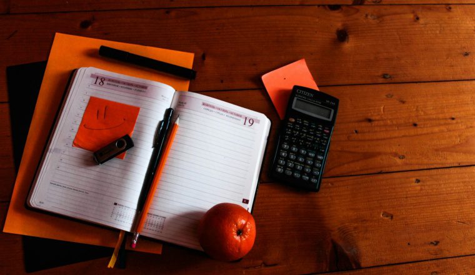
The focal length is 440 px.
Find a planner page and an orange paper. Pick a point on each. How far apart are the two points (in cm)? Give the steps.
Planner page: at (78, 165), depth ≈ 60.1 cm
Orange paper: at (44, 119), depth ≈ 63.6 cm
Difference across the image ≈ 8.9 cm
Depth difference = 63.6 − 60.1 = 3.5 cm
Total distance = √(difference across the image² + depth difference²) = √(8.9² + 3.5²) = 9.6 cm
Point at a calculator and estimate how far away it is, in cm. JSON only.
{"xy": [304, 138], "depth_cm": 66.2}
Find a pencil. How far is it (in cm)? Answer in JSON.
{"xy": [154, 185], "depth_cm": 59.5}
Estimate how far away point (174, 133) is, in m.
0.612
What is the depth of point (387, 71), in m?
0.724
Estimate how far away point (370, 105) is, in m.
0.705
